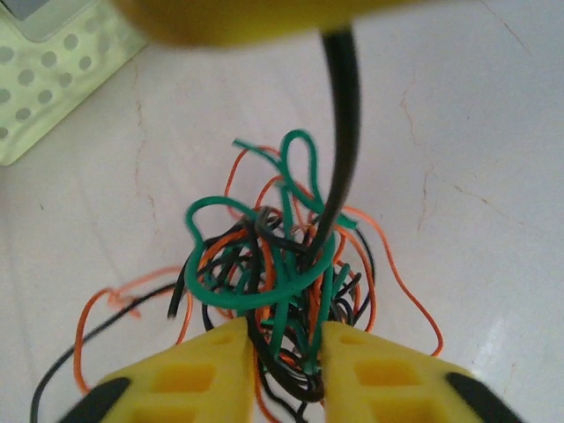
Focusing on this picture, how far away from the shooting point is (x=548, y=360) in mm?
168

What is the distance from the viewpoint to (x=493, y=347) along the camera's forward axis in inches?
6.67

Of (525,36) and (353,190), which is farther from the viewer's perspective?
(525,36)

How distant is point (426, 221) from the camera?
19.1cm

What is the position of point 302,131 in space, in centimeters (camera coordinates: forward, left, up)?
(20.5, -1.2, 4.7)

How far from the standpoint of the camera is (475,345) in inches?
6.68

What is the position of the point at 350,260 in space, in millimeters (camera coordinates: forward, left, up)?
(183, -36, -26)

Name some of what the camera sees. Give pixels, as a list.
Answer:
- cables (274, 265)

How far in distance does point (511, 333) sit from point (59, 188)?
25.3 cm

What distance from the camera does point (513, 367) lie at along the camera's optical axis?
6.55 inches

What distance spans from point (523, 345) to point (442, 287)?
1.81 inches

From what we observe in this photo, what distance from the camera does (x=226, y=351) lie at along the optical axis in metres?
0.074

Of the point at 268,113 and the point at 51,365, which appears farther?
the point at 268,113

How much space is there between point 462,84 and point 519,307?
0.140 m

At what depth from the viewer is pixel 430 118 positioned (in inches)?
8.42

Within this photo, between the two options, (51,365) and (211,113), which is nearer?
(51,365)

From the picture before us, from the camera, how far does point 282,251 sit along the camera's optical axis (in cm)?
10.5

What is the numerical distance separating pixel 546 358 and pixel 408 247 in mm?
83
